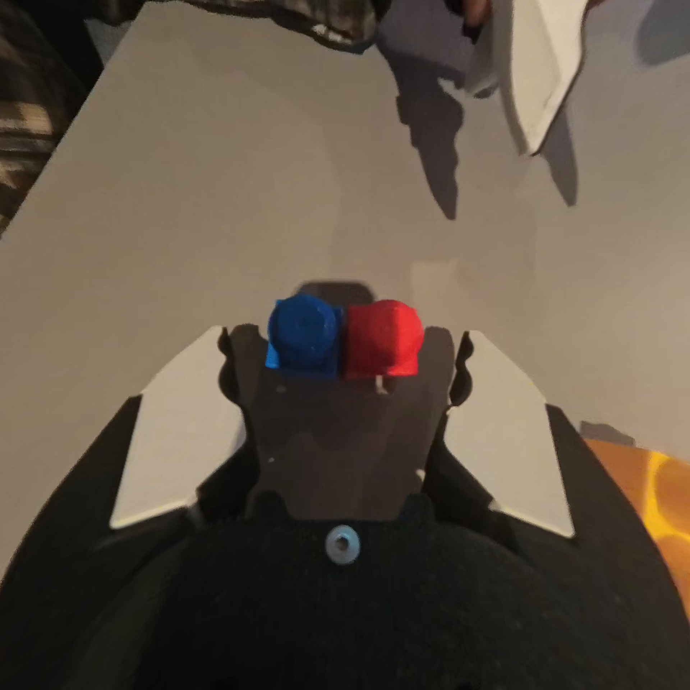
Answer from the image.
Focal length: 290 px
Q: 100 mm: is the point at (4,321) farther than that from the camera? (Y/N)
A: Y
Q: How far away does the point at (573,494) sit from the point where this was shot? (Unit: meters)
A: Its depth is about 0.061 m.
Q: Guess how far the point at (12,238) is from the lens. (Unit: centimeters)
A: Its depth is about 16.9 cm.
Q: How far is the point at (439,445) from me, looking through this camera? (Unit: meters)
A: Approximately 0.072 m.
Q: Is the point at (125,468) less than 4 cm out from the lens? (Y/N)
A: N
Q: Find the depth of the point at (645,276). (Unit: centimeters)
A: Its depth is about 18.2 cm.
